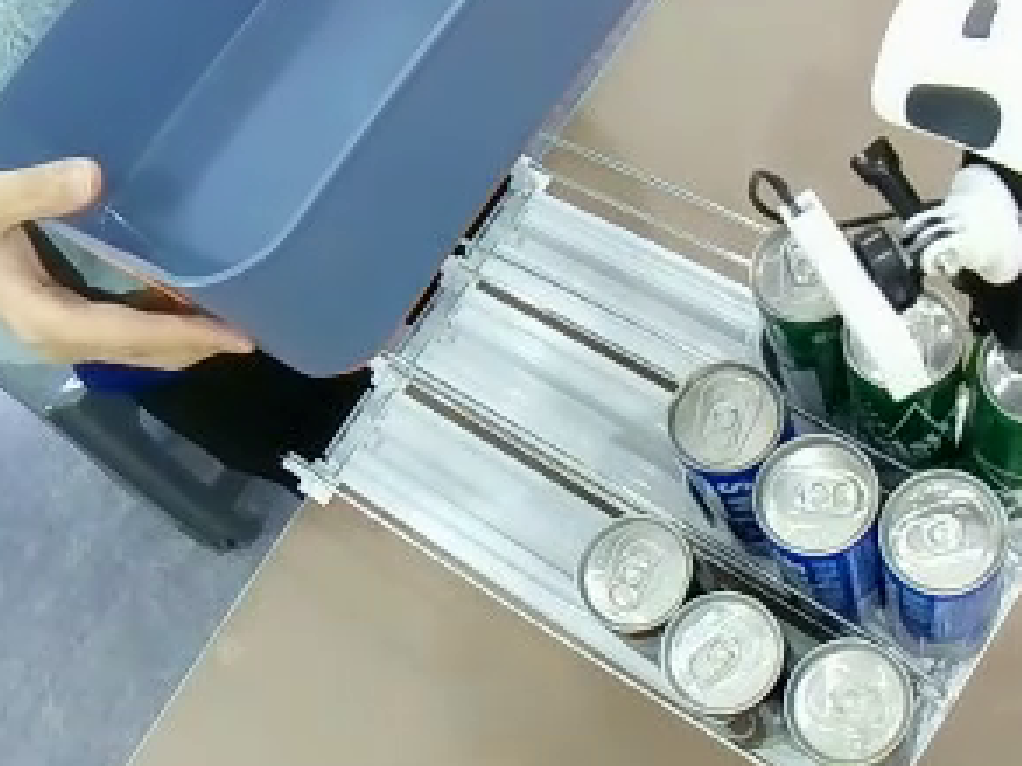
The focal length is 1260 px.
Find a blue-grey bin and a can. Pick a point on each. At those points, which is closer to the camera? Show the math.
Blue-grey bin: at (334, 36), depth ≈ 58.1 cm
Can: at (817, 484), depth ≈ 49.5 cm
Depths: 49.5 < 58.1
Closer: can
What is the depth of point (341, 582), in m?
0.724
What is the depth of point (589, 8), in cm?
49.4
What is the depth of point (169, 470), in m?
1.649
